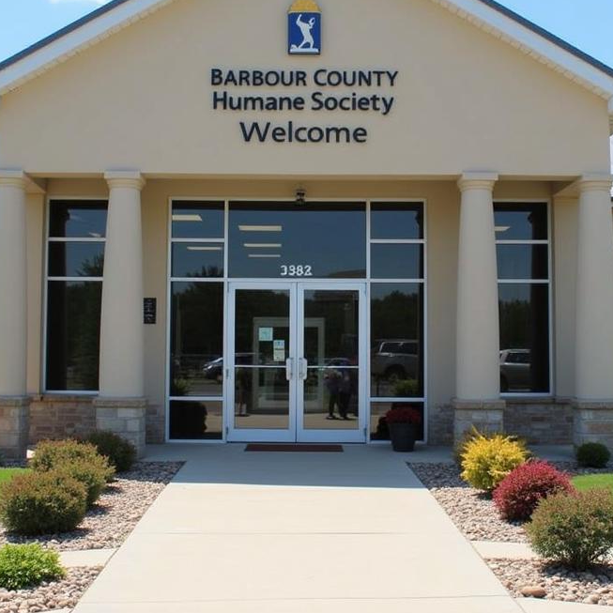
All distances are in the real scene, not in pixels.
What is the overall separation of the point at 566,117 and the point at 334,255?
4474mm

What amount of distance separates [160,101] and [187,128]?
0.59 metres

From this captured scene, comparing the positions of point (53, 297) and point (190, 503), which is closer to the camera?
point (190, 503)

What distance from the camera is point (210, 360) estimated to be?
56.7 feet

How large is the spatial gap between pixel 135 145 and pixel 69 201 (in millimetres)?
2668

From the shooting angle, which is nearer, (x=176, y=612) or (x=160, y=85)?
(x=176, y=612)

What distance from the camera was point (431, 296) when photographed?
1729 cm

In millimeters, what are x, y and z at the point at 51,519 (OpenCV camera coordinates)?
(-2600, 2163, 10383)

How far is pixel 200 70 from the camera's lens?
15406 millimetres

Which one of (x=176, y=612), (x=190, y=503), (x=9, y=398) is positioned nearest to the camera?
(x=176, y=612)

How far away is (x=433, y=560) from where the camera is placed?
9613 mm

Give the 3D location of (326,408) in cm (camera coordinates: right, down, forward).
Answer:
(33, 173, 1729)

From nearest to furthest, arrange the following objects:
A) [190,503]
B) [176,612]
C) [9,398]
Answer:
[176,612] < [190,503] < [9,398]

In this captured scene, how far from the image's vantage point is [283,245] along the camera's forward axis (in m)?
17.3

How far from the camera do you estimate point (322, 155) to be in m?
15.4

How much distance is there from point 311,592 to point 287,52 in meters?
9.39

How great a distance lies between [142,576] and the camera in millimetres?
8948

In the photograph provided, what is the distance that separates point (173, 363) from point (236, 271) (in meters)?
1.90

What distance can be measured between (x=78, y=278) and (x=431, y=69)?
6.98m

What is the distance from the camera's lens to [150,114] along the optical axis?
15390 millimetres

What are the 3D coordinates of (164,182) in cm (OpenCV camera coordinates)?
(-244, -214, 1726)

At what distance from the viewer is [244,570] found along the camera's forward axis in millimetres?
9236

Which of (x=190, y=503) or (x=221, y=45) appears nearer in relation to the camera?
(x=190, y=503)
